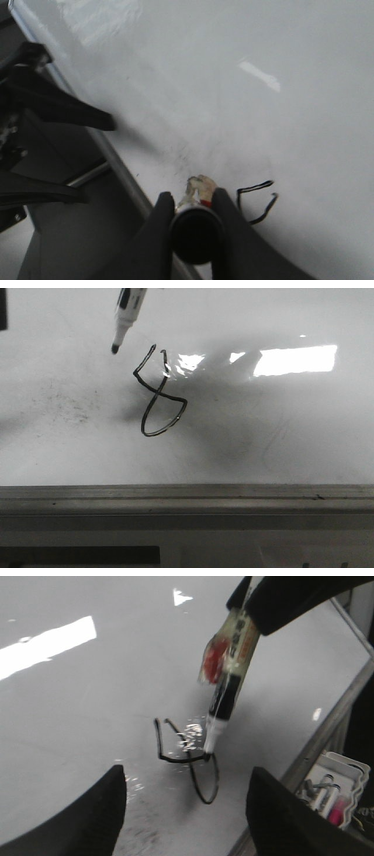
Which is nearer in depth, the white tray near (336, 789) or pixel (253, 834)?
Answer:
Looks like pixel (253, 834).
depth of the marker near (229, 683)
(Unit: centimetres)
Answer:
It's roughly 16.5 cm from the lens.
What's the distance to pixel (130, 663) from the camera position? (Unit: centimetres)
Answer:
Estimated at 25.7 cm.
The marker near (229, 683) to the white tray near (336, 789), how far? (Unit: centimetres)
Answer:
About 42.4 cm, straight-line.
